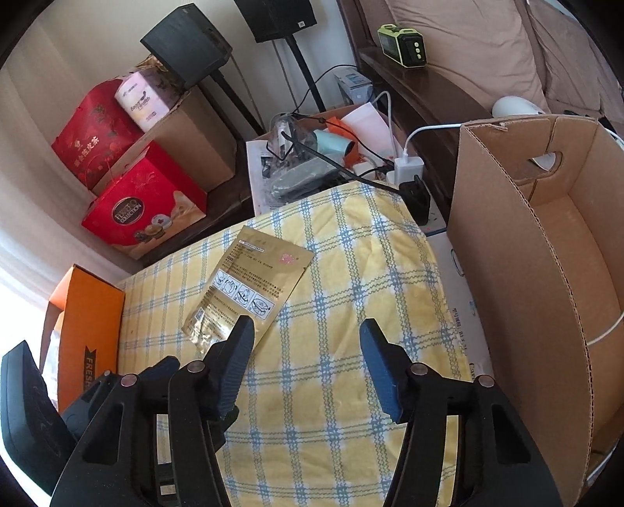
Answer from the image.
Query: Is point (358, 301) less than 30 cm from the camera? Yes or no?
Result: Yes.
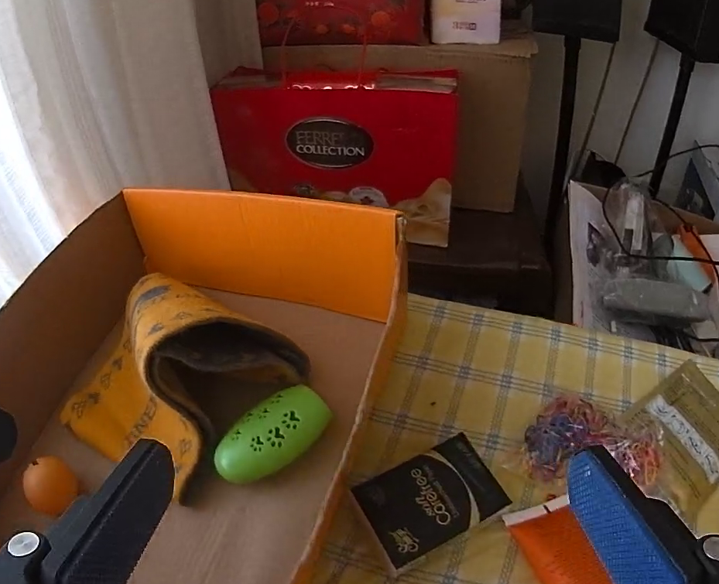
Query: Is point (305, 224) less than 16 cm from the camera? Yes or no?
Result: No.
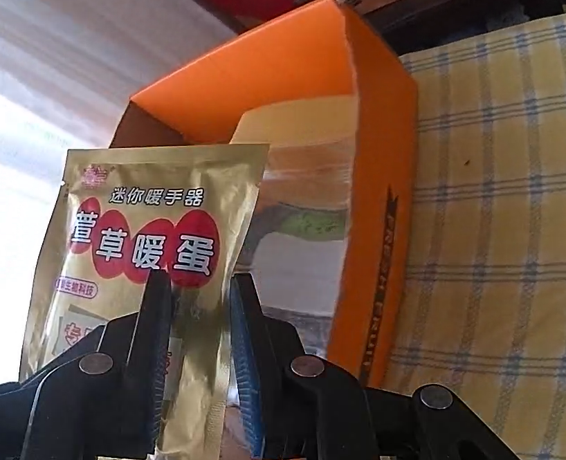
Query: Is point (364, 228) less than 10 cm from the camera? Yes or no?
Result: No.
